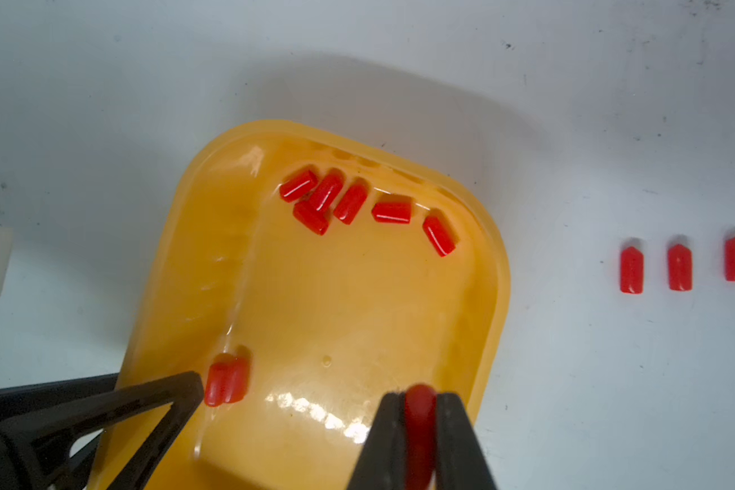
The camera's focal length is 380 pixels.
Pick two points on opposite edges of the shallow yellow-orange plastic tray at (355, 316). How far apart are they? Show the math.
Actual size ≈ 16.7 cm
Edges: (141, 308), (477, 412)
Apparent size = √((477 − 141)² + (412 − 308)²) = 352 px
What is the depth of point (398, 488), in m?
0.070
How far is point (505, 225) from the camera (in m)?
0.230
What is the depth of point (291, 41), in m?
0.239
